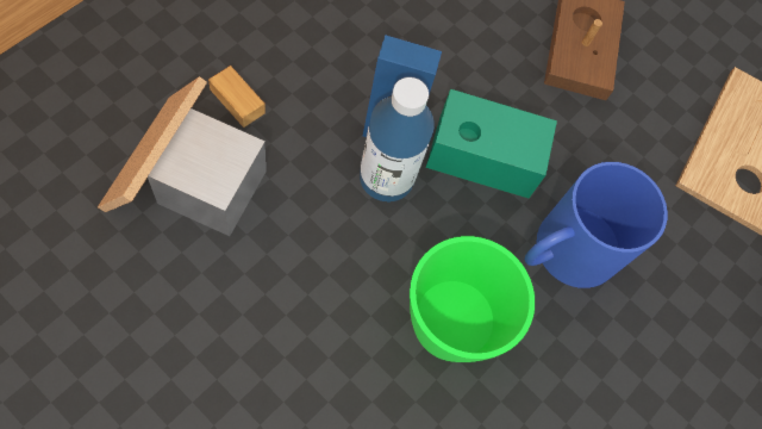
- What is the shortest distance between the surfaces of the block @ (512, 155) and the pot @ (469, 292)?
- roughly 0.098 meters
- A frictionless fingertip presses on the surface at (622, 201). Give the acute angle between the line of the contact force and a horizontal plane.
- roughly 0°
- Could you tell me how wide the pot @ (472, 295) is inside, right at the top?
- roughly 0.101 meters
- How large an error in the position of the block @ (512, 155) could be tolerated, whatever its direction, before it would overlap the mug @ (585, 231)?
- roughly 0.027 meters
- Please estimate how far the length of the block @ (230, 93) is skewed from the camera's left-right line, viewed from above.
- roughly 49°
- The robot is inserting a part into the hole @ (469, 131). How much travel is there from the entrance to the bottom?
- roughly 0.015 meters
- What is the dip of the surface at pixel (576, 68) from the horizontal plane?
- roughly 0°
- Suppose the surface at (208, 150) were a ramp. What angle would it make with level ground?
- roughly 0°
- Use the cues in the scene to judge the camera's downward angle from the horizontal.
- roughly 66°
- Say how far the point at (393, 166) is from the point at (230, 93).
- roughly 0.200 meters
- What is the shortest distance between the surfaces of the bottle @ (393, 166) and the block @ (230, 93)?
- roughly 0.116 meters
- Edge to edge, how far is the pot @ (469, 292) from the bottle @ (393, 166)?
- roughly 0.080 meters
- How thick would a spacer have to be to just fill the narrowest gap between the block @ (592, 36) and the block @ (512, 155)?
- roughly 0.080 meters
